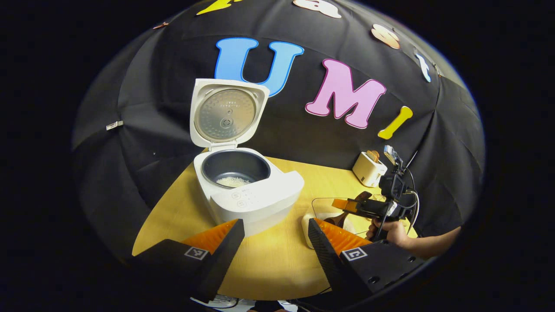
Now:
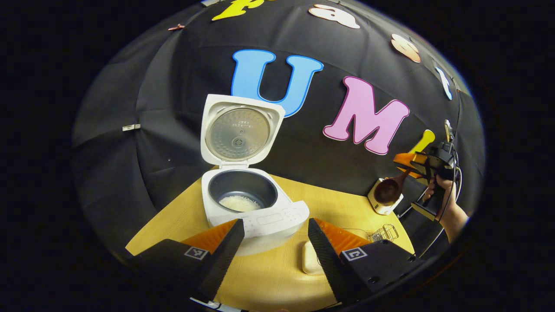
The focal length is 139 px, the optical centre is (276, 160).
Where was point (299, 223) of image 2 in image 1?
[296, 193]
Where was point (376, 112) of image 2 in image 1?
[354, 90]
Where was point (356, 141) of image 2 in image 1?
[337, 116]
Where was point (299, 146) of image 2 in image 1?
[283, 124]
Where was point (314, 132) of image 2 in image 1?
[297, 109]
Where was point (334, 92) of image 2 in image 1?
[314, 73]
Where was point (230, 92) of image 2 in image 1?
[215, 78]
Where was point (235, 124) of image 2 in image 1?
[223, 105]
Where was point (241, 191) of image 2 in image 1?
[234, 172]
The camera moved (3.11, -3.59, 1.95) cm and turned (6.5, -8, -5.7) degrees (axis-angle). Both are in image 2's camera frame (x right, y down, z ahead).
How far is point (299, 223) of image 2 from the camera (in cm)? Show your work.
In image 1: (296, 193)
Lens distortion: too large to triangulate
Depth: about 27.1 cm
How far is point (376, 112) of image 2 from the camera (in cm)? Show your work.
In image 1: (354, 90)
Lens distortion: too large to triangulate
Depth: about 42.0 cm
